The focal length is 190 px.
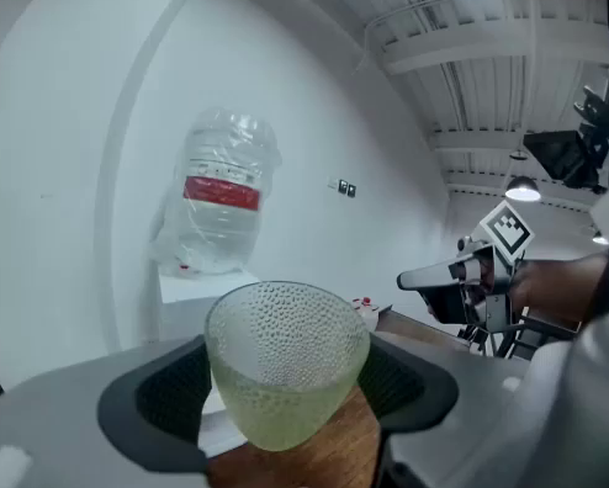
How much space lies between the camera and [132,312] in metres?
0.58

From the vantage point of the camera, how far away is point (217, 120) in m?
0.38

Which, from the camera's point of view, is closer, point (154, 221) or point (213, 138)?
point (213, 138)

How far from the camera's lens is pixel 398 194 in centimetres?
203.4

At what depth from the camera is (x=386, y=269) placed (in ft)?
7.06

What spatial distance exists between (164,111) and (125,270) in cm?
67.7

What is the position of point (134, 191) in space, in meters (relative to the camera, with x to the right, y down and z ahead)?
(-0.644, -0.209, 0.529)

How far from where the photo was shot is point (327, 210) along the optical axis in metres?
1.29

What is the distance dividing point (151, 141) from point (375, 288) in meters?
2.27

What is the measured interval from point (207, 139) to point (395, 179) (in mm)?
2027

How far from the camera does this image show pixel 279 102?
877 mm

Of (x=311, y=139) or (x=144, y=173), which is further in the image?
(x=311, y=139)

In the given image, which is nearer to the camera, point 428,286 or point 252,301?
point 252,301

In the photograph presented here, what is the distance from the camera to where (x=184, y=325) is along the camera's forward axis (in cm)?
36.0

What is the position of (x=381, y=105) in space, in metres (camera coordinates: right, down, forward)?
(0.794, -1.360, 1.559)

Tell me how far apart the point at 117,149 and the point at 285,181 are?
80.9 cm

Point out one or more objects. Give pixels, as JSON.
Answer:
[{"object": "cup", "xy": [286, 356]}]

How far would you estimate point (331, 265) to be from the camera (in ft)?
4.68
